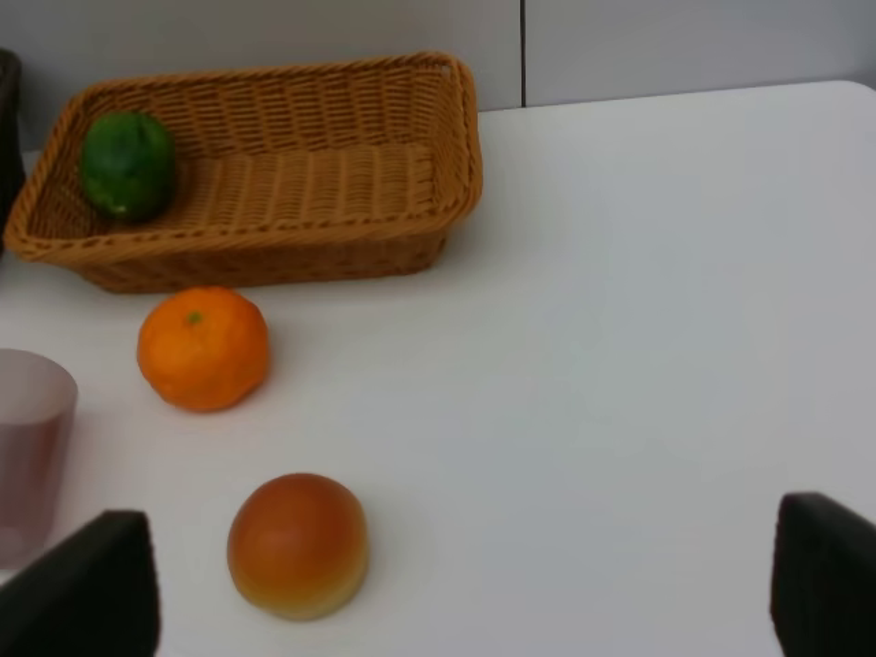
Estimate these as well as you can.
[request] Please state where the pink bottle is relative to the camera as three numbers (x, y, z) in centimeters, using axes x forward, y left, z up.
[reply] (44.7, 21.4, -3.0)
